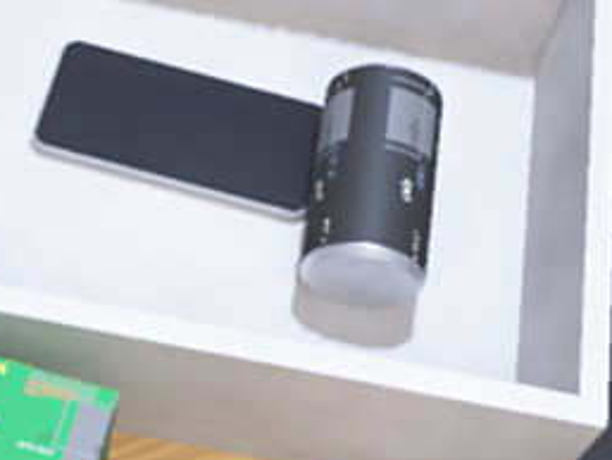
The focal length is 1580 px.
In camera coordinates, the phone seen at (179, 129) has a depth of 885 millimetres.
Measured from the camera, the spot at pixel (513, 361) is 860 millimetres away.
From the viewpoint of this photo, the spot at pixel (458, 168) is 914 millimetres away.
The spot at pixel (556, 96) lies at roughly 888 millimetres from the camera.
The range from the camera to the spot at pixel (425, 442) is 762 millimetres.
